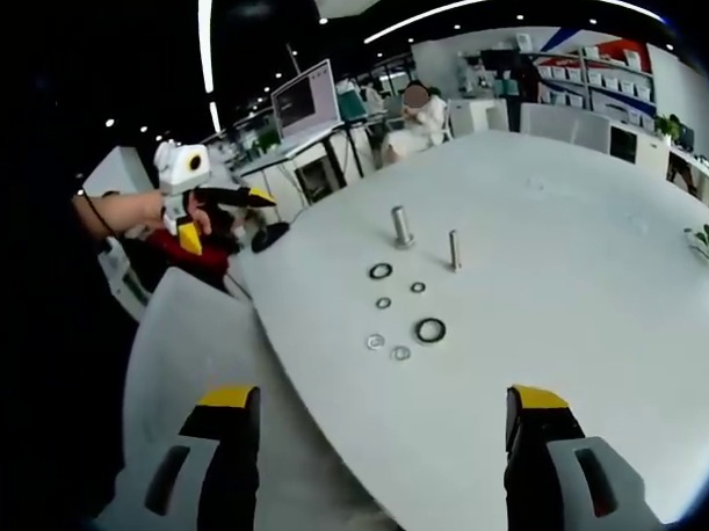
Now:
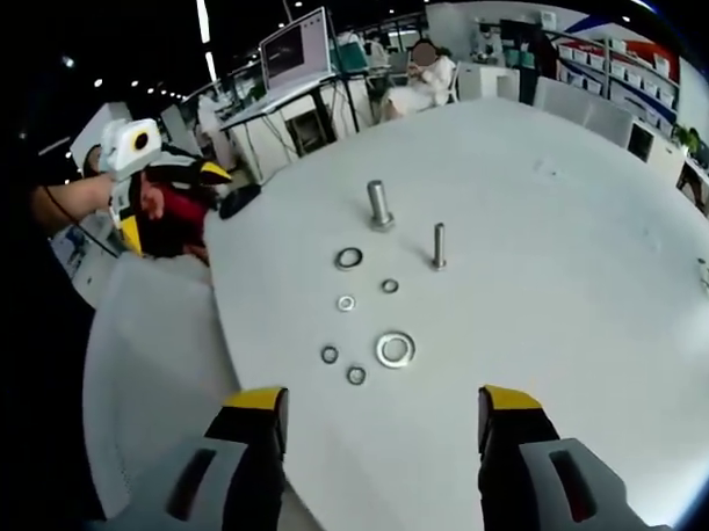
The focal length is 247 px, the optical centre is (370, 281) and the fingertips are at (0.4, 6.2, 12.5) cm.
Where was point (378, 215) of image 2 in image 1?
[401, 235]
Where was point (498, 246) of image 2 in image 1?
[503, 248]
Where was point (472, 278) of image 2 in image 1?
[485, 274]
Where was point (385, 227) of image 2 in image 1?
[408, 245]
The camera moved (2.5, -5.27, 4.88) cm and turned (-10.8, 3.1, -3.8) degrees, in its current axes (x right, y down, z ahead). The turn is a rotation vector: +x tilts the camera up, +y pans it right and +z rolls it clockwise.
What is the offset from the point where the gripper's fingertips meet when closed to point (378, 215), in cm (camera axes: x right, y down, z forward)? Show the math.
Same point in image 1: (401, 235)
Lens distortion: small
With the camera's turn undone = (401, 235) rotated by (10.8, -3.1, 3.8) degrees = (394, 187)
Parallax in y = 187 − 215 = -28 px
Pixels from centre = 187 − 281 = -94 px
Depth = (focal length × move down − pixels from centre × move ahead) / parallax = (247 × (-5.27) − (-94) × 4.88) / (-28) = (-1301.69 − (-458.72)) / (-28) = -842.97 / (-28) = 30.1 cm
Right of the camera ≈ 1.0 cm
Down from the camera ≈ -8.4 cm
From the fingertips = (right, down, depth) − fingertips = (1.0, -8.4, 30.1) − (0.4, 6.2, 12.5) = (0.6, -14.6, 17.6) cm
Would the fingertips close on that exact spot? no
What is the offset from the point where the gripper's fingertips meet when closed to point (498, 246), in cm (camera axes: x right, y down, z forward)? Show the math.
Same point in image 1: (503, 248)
Lens distortion: noticeable, but triangulation still works here
With the camera's turn undone = (503, 248) rotated by (10.8, -3.1, 3.8) degrees = (495, 209)
Parallax in y = 209 − 246 = -37 px
Pixels from centre = 209 − 281 = -72 px
Depth = (focal length × move down − pixels from centre × move ahead) / parallax = (247 × (-5.27) − (-72) × 4.88) / (-37) = (-1301.69 − (-351.36)) / (-37) = -950.33 / (-37) = 25.7 cm
Right of the camera ≈ 14.8 cm
Down from the camera ≈ -4.1 cm
From the fingertips = (right, down, depth) − fingertips = (14.8, -4.1, 25.7) − (0.4, 6.2, 12.5) = (14.4, -10.3, 13.2) cm
Would the fingertips close on that exact spot? no
